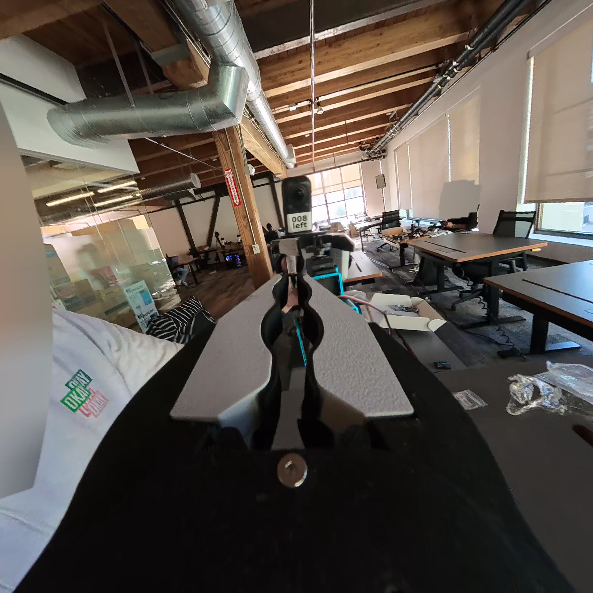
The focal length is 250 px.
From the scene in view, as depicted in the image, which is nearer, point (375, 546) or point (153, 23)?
point (375, 546)

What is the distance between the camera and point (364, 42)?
10.836ft

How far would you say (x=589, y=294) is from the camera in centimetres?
139.6

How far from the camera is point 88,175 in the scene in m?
2.755

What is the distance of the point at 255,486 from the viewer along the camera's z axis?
48mm

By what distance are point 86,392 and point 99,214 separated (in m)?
3.316

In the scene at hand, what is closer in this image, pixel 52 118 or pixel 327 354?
pixel 327 354

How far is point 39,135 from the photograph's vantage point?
2.242 metres

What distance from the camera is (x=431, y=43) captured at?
3.297 meters

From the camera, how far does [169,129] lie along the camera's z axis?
2440 mm

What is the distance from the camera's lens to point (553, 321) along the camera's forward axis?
4.669ft

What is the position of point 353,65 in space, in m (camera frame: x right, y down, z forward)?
(0.780, -3.159, 3.404)

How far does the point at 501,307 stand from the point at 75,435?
3.560 metres

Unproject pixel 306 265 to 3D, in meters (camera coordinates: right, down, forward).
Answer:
(0.010, -0.030, 0.241)

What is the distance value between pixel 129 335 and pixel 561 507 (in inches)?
24.41

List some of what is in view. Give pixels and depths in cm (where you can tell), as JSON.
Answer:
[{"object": "open white cardboard box", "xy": [407, 311]}, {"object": "wooden post", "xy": [244, 208], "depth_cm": 337.2}]

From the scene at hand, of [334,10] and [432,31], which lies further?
[432,31]

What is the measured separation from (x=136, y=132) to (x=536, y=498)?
340.9 cm
